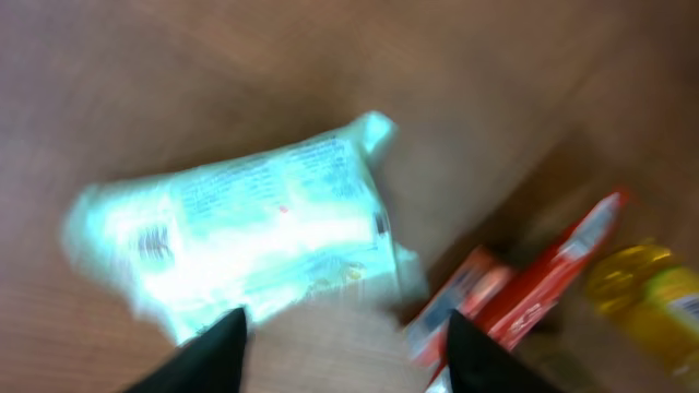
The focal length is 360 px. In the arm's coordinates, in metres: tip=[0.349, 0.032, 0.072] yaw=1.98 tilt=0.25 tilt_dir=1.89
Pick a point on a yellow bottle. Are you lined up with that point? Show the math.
Yellow bottle: pixel (641, 287)
Going straight down, the gripper lands at: (302, 194)
Offset right in the image ≈ 0.205 m
Offset up in the image ≈ -0.073 m
Image right, in the arm's axes = (cos(yaw), sin(yaw)) = (cos(1.98), sin(1.98)) = (-0.398, 0.917)
Image up, in the arm's axes = (-sin(yaw), cos(yaw)) = (-0.917, -0.398)
Move = offset right × image right + offset up × image up = 0.205 × (-0.398, 0.917) + (-0.073) × (-0.917, -0.398) = (-0.015, 0.217) m
New position = tip + move = (0.349, 0.032) + (-0.015, 0.217) = (0.334, 0.249) m
Length of the move = √((-0.015)² + 0.217²) = 0.218 m
Lined up (within 0.02 m)? 0.218 ≥ 0.02, so no
